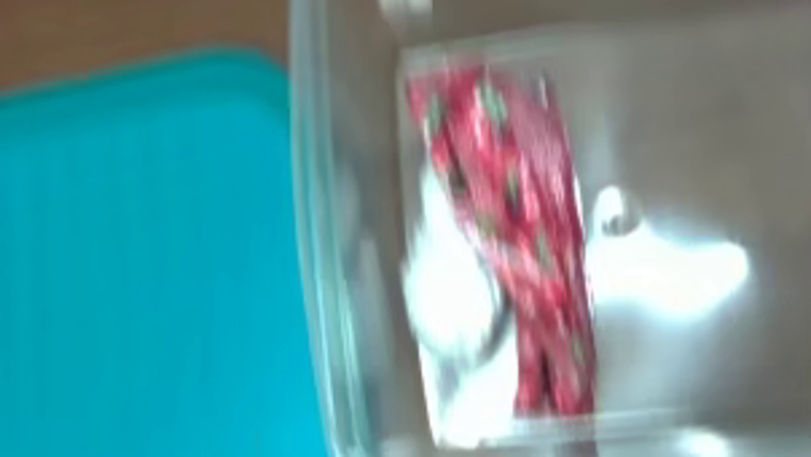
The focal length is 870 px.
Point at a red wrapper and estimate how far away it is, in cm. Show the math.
Position in the image: (490, 116)
Opposite edges: (469, 64), (590, 409)
Apparent size = √((590 − 469)² + (409 − 64)²) = 366 px
Real size ≈ 13.2 cm
Distance = focal length × real size ÷ apparent size = 870 × 13.2 ÷ 366 = 31.4 cm
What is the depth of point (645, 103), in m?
0.34
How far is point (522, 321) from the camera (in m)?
0.31
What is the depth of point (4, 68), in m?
0.40
